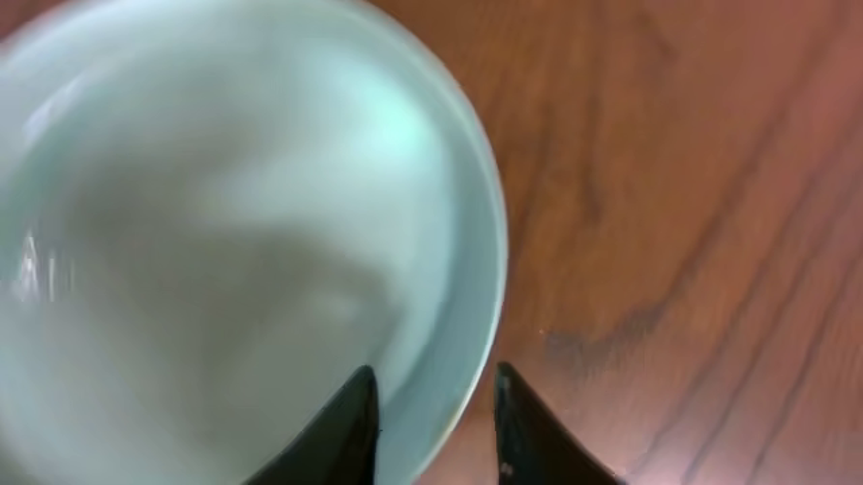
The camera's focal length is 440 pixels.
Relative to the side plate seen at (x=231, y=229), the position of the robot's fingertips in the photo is lower.
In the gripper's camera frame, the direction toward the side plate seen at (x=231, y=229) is up.
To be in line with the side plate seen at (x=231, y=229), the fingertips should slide 0.067m to the left.
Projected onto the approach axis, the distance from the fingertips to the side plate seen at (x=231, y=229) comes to 0.065m.
